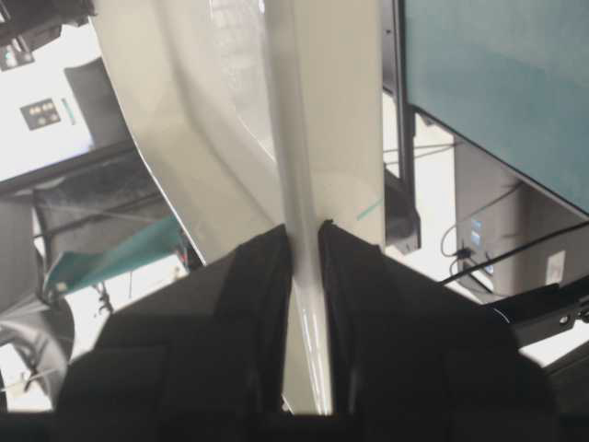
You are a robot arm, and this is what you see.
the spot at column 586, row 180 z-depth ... 26.2 inches
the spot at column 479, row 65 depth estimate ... 30.3 inches
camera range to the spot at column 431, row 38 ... 33.4 inches
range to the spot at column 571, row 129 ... 26.0 inches
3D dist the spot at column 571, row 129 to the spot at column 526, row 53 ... 3.9 inches
